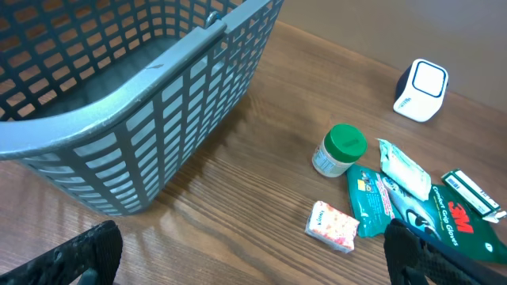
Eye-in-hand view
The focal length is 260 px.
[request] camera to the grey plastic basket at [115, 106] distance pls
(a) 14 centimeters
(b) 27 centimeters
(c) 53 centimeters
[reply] a
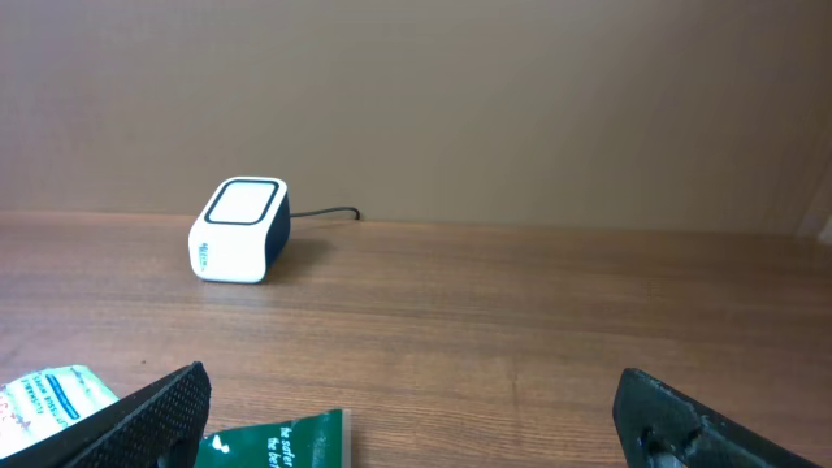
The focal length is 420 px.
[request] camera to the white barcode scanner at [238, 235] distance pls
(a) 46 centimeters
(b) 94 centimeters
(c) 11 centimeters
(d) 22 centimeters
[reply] a
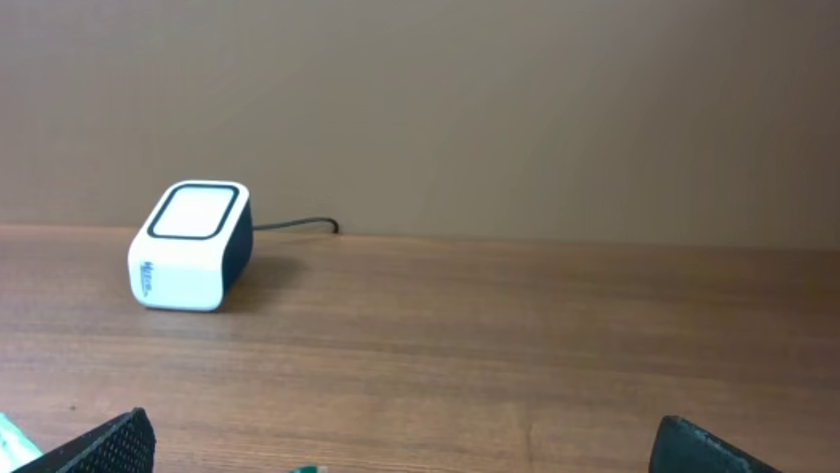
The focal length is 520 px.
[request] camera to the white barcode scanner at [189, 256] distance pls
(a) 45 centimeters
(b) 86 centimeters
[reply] a
